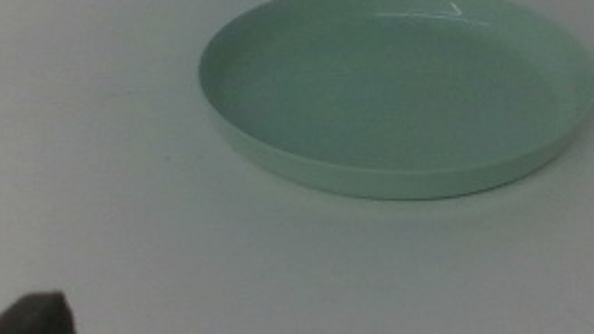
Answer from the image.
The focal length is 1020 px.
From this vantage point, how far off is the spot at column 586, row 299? Roughly 357 millimetres from the viewpoint.
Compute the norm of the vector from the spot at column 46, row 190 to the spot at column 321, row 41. It comes to 174 millimetres.
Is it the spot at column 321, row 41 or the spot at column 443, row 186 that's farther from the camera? The spot at column 321, row 41 is the farther one.
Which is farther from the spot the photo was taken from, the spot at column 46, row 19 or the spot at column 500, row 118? The farther one is the spot at column 46, row 19.
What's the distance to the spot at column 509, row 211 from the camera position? It's about 403 millimetres away.
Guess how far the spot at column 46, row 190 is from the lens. Somewhere near 426 millimetres.
